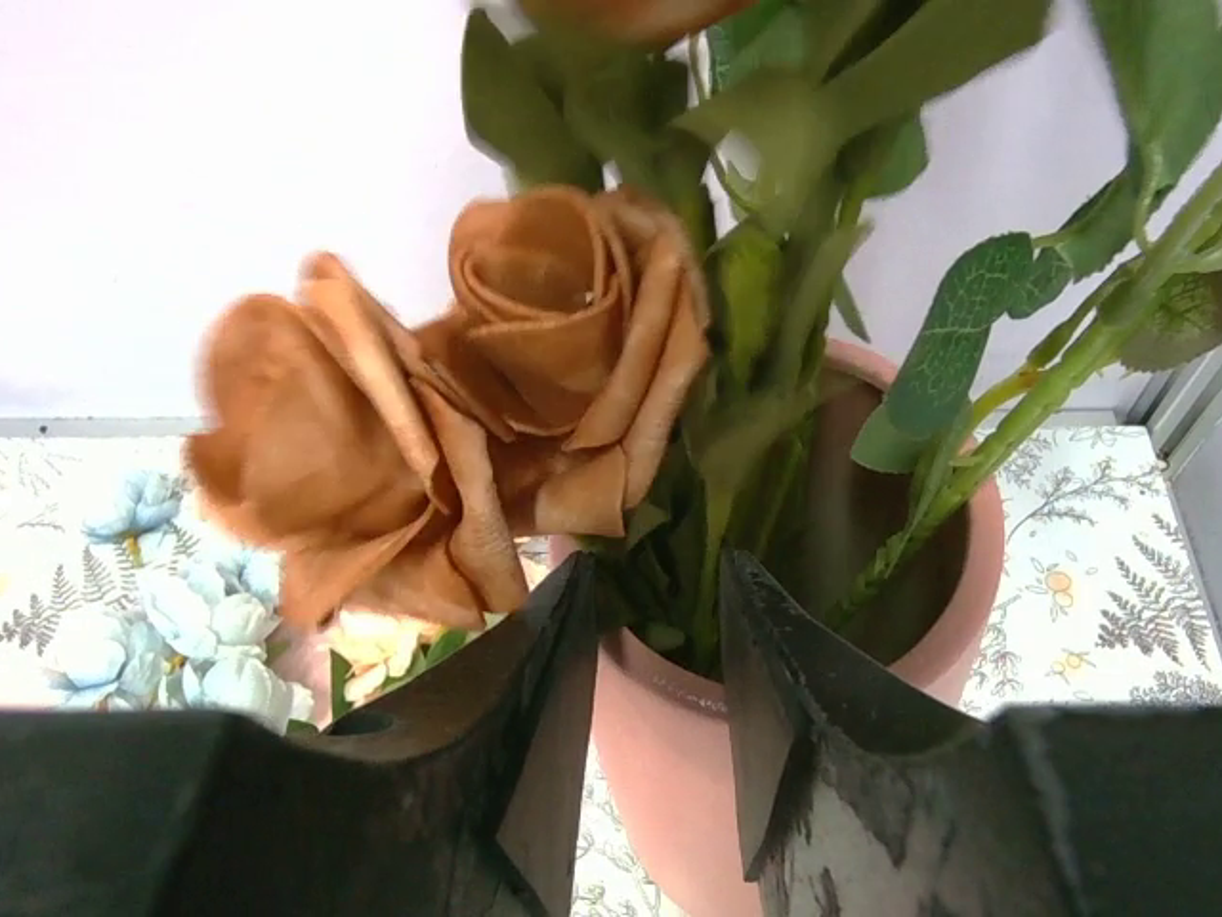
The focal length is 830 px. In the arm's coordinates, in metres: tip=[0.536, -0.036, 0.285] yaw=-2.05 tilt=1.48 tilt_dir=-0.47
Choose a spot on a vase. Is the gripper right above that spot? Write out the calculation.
Vase: pixel (661, 736)
Going straight down, the gripper lands at: (656, 569)
Offset right in the image ≈ -0.001 m
Offset up in the image ≈ -0.024 m
Image right, in the arm's axes = (cos(yaw), sin(yaw)) = (cos(-2.05), sin(-2.05)) = (-0.461, -0.887)
Image up, in the arm's axes = (-sin(yaw), cos(yaw)) = (0.887, -0.461)
Move = offset right × image right + offset up × image up = -0.001 × (-0.461, -0.887) + (-0.024) × (0.887, -0.461) = (-0.021, 0.012) m
New position = tip + move = (0.536, -0.036) + (-0.021, 0.012) = (0.515, -0.024) m
Length of the move = √((-0.021)² + 0.012²) = 0.024 m
Lined up (within 0.02 m)? 0.024 ≥ 0.02, so no
